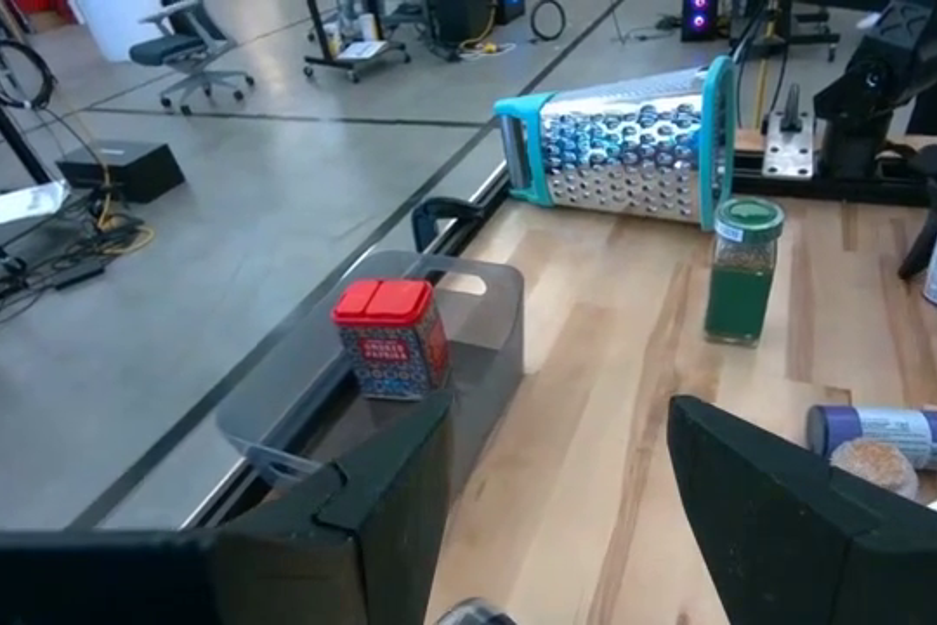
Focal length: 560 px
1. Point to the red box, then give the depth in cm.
(387,339), 39 centimetres
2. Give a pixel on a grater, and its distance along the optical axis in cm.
(627,129), 53 centimetres
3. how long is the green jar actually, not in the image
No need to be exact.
About 11 centimetres
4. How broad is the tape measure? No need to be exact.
Not in the image
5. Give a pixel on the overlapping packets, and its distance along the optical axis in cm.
No overlapping packets in view
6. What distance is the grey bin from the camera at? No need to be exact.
About 46 centimetres
